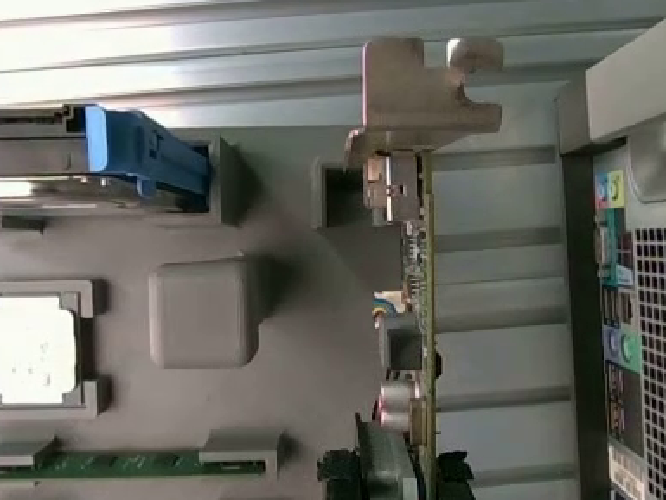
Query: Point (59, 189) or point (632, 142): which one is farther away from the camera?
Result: Point (632, 142)
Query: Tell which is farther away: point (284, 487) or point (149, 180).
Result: Point (284, 487)
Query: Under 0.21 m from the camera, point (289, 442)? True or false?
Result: False
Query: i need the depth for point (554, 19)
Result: Approx. 0.331 m
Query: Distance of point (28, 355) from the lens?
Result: Approx. 0.317 m
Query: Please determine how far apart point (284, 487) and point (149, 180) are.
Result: Approx. 0.189 m
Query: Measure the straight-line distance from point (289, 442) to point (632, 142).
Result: Approx. 0.207 m
